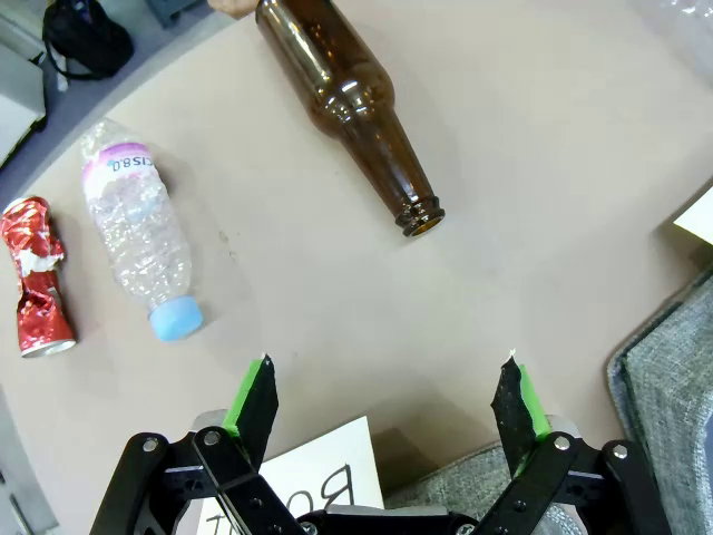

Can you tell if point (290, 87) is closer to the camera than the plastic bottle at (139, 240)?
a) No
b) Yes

a

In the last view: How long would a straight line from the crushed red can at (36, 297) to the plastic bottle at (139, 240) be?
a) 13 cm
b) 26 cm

a

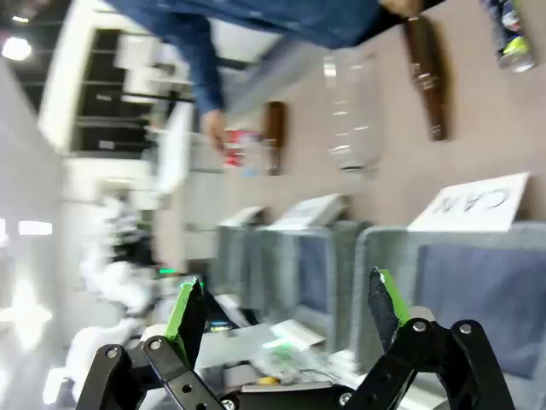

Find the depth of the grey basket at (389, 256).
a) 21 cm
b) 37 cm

b

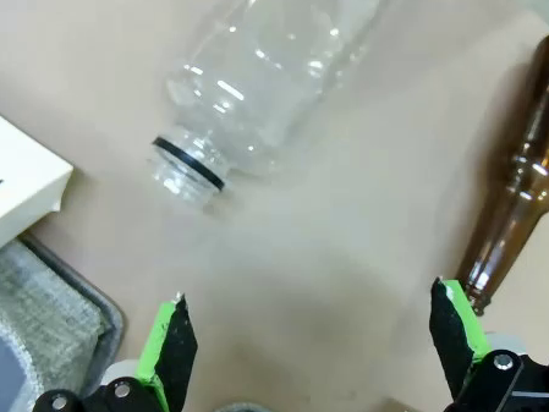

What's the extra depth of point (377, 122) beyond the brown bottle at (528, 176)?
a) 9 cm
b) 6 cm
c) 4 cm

c

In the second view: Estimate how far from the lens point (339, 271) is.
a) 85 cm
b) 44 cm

b

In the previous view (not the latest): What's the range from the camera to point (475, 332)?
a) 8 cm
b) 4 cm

a

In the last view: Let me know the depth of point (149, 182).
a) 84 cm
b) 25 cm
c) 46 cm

b

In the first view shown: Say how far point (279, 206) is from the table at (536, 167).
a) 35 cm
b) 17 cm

b

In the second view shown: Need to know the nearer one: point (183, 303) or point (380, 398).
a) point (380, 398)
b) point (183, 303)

a

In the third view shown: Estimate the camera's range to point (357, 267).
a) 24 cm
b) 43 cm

a

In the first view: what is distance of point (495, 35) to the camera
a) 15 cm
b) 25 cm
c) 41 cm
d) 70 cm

b

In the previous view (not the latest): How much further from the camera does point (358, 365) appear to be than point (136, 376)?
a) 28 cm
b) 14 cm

a

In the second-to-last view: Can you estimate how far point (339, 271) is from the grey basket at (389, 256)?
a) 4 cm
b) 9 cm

b

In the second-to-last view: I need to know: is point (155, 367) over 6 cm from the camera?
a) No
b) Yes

b

